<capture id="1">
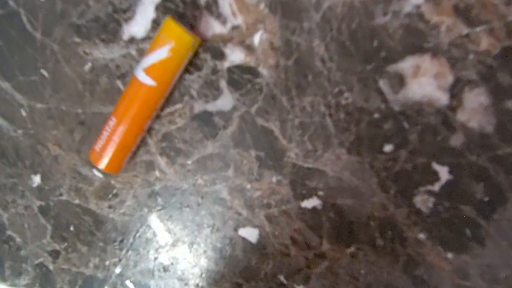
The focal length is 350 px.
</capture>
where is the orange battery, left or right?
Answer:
Left
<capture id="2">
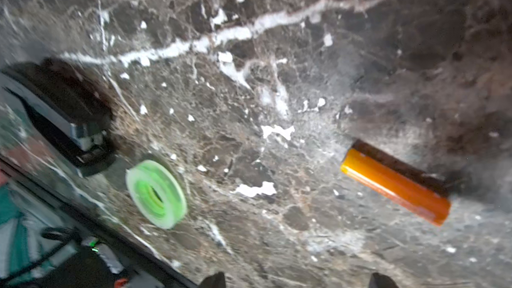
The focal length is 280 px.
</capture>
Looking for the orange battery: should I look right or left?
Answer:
Right
